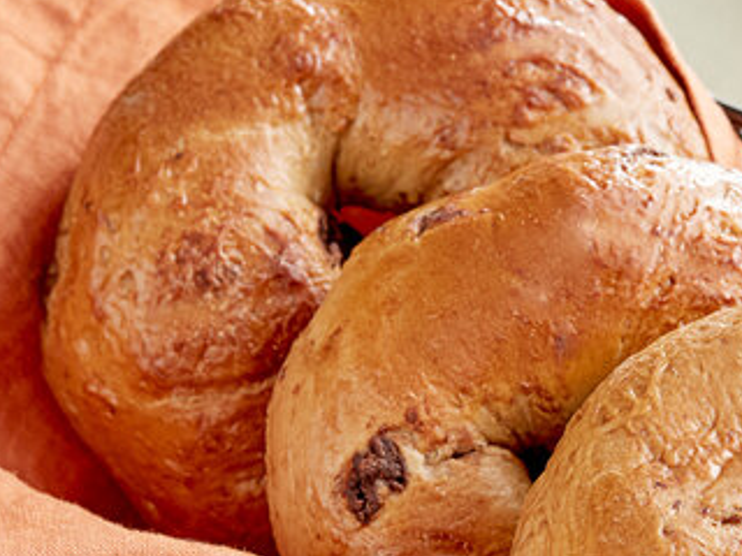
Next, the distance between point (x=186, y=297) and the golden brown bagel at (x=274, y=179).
~0.027 metres.

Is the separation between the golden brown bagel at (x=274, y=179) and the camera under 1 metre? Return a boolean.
True

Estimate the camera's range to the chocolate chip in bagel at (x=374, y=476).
~0.491 metres.

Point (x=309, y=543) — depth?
~0.498 metres.

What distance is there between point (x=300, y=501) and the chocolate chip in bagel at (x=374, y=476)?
~0.015 metres.

